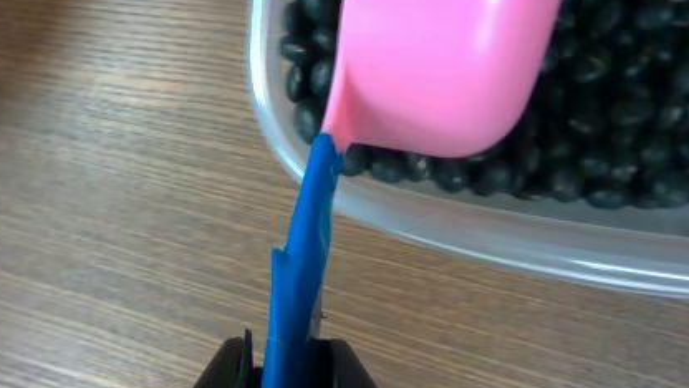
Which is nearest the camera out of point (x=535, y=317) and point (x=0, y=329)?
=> point (x=535, y=317)
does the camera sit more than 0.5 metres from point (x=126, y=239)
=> No.
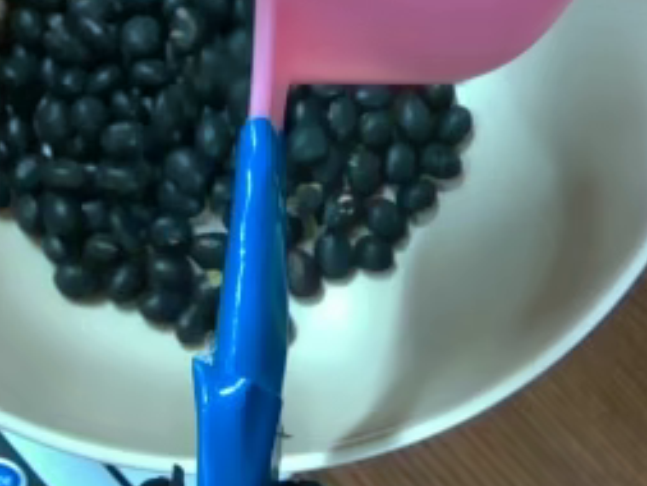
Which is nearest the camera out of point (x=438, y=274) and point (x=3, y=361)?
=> point (x=3, y=361)
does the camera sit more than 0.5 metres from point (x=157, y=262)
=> No.
